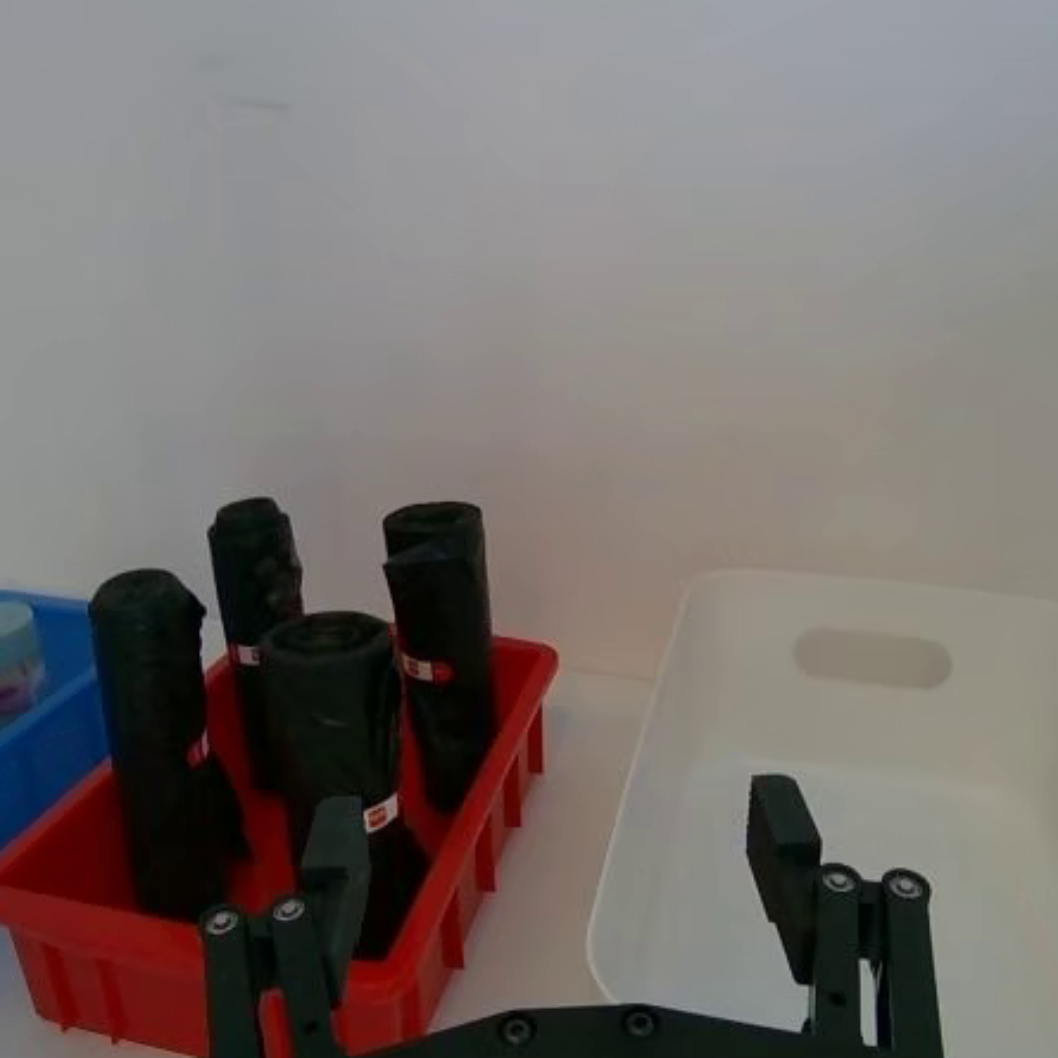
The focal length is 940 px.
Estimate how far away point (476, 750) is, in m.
0.47
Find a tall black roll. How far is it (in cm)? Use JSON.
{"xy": [331, 671], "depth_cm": 32.2}
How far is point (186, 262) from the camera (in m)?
0.60
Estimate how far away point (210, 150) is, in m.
0.56
